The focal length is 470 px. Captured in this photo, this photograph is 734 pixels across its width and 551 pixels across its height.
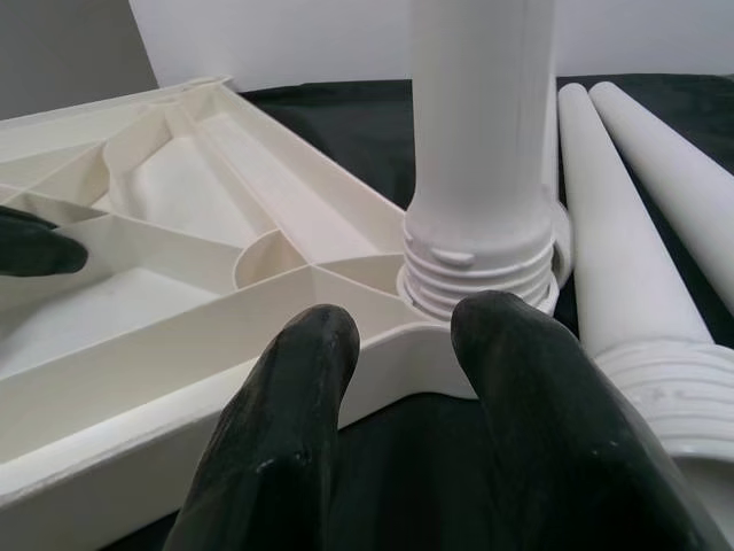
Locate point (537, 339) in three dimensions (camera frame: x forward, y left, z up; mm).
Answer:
(72, -26, -11)

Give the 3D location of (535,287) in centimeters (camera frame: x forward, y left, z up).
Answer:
(14.3, -5.2, -0.5)

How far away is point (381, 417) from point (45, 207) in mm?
220

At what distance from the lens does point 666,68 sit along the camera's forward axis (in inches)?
17.06

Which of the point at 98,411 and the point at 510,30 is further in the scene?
the point at 98,411

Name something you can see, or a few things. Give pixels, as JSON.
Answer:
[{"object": "corner socket", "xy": [418, 344]}]

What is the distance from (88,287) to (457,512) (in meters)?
0.207

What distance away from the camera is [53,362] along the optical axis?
15.1 centimetres

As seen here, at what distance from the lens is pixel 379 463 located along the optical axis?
142 millimetres

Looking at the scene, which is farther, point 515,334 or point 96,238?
point 96,238

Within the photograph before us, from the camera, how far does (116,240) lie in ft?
0.783

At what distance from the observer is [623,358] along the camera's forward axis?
12.7cm

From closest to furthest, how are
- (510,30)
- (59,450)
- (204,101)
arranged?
(510,30)
(59,450)
(204,101)

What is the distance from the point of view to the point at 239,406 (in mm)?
66

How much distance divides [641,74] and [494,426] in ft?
1.599

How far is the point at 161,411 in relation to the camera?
0.155 metres

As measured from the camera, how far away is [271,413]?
0.061 meters

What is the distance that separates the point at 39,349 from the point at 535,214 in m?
0.206
